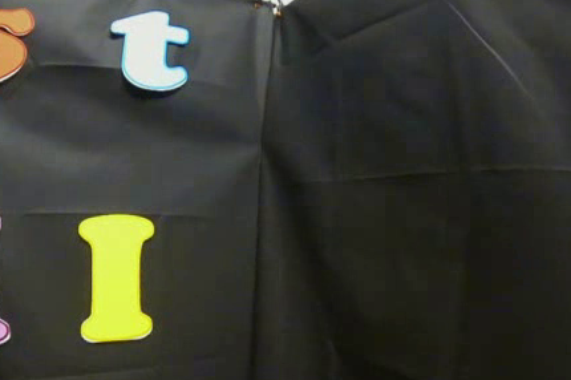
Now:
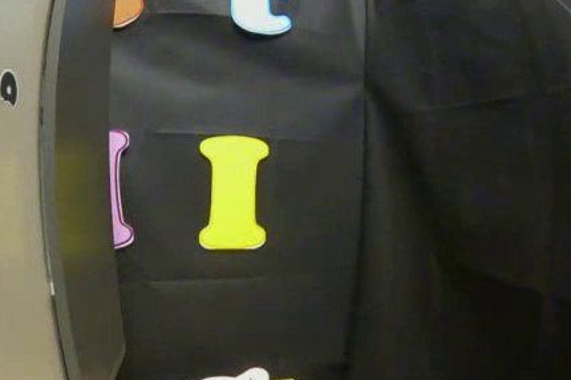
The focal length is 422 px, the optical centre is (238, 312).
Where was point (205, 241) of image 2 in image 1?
[87, 333]
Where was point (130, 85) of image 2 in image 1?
[2, 154]
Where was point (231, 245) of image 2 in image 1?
[116, 336]
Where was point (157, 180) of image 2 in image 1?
[33, 266]
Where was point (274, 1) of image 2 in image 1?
[171, 50]
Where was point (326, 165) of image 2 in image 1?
[215, 241]
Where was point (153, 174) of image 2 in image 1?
[28, 260]
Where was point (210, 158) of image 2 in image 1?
[90, 241]
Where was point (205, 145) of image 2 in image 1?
[84, 226]
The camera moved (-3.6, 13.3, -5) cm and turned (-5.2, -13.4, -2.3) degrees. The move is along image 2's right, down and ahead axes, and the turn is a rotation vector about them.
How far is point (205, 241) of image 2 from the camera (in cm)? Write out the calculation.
Same point in image 1: (87, 333)
Lens distortion: too large to triangulate
Depth ≈ 89.5 cm
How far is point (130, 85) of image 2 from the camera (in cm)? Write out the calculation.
Same point in image 1: (2, 154)
Lens distortion: too large to triangulate
Depth ≈ 76.2 cm
